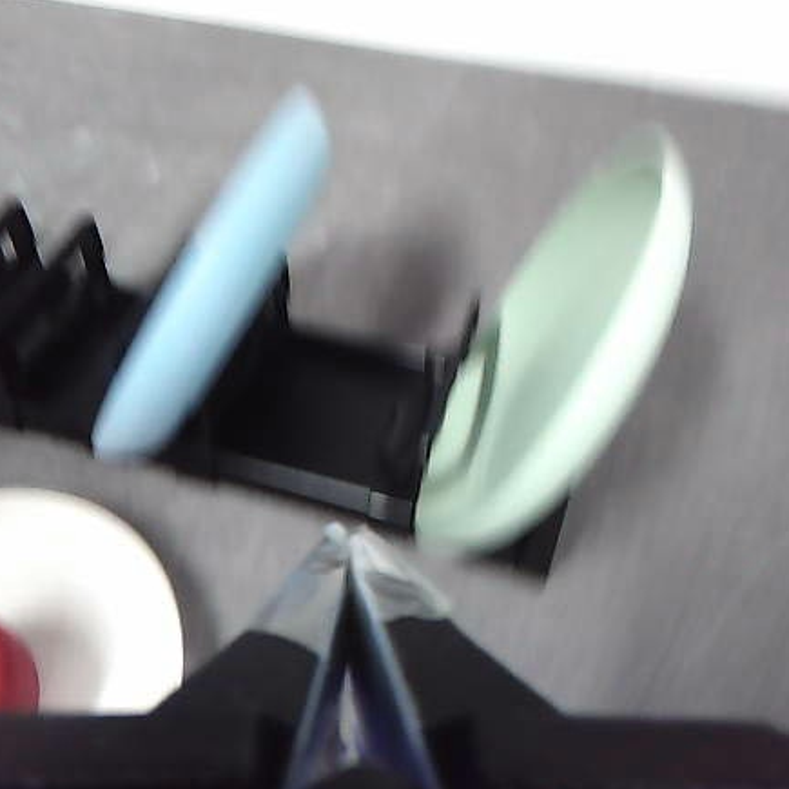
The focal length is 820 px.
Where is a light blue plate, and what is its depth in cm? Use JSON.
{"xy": [213, 292], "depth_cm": 31.0}
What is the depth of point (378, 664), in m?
0.094
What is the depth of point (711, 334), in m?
0.497
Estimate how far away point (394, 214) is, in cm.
58.6
